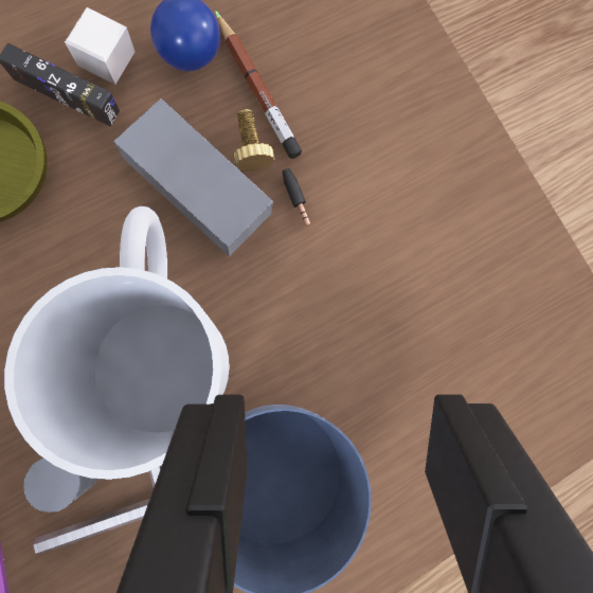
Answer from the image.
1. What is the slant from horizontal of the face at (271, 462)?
Roughly 0°.
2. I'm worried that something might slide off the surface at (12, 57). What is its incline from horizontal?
Roughly 2°.
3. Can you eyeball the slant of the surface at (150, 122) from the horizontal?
Roughly 0°.
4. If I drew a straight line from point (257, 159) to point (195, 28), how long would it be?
Roughly 3 inches.
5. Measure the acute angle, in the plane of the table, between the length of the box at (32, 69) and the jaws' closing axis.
Roughly 25°.
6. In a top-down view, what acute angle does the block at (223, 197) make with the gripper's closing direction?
Roughly 42°.
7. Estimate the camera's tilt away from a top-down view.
Roughly 10°.
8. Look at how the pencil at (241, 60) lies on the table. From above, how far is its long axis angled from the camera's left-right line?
Roughly 61°.
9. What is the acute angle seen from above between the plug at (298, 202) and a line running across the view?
Roughly 68°.
